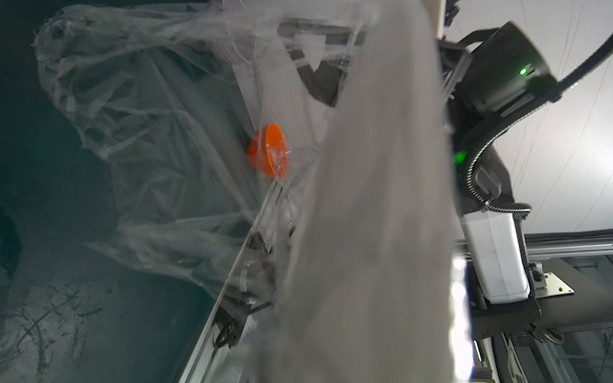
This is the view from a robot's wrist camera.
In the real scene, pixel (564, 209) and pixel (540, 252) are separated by 4.0 inches, point to point.
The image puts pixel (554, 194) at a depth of 26.7 inches.
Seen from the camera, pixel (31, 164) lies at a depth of 9.8 inches.
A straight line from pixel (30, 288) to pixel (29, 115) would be 5.2 inches long.
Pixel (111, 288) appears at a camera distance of 12.1 inches.
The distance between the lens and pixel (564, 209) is 27.2 inches.
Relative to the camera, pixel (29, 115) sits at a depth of 9.9 inches.
